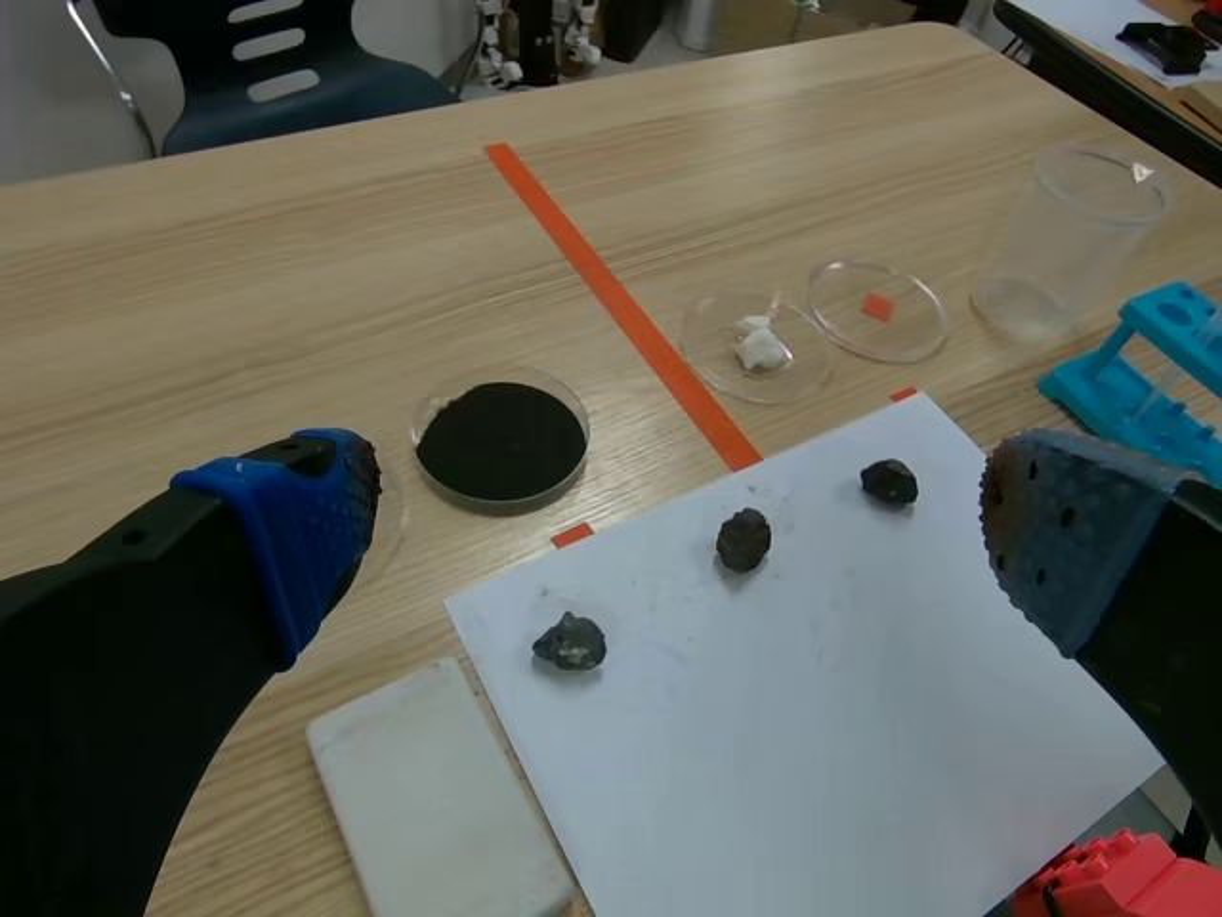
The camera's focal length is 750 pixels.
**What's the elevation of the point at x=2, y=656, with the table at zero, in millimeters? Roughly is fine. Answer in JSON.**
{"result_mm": 245}

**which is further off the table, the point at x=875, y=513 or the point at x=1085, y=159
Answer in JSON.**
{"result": "point at x=1085, y=159"}

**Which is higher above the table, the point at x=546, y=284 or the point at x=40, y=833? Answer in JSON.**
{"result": "point at x=40, y=833"}

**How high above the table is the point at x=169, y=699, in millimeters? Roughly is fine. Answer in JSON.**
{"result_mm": 226}

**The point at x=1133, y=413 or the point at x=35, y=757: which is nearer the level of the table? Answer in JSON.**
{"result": "point at x=1133, y=413"}

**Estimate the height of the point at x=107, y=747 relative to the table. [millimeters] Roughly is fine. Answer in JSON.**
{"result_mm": 231}

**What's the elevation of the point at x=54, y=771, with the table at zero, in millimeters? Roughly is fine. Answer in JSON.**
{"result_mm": 235}

